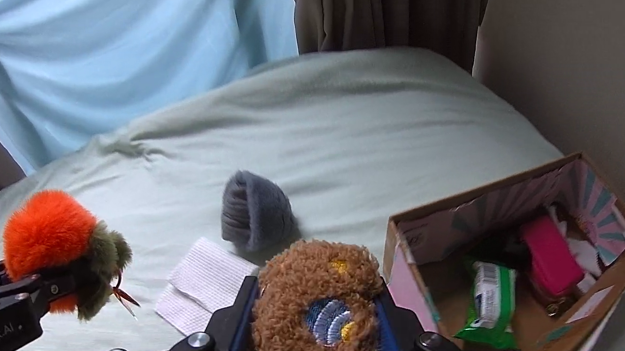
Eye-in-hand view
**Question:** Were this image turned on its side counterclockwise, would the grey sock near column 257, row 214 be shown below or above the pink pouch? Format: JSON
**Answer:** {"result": "below"}

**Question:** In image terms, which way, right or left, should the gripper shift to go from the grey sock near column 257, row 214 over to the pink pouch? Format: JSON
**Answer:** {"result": "right"}

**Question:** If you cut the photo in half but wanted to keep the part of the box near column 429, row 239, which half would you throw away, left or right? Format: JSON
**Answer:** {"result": "left"}

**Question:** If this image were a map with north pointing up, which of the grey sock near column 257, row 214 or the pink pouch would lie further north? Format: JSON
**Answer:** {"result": "the grey sock"}

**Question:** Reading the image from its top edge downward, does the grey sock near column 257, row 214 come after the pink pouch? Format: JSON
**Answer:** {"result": "no"}

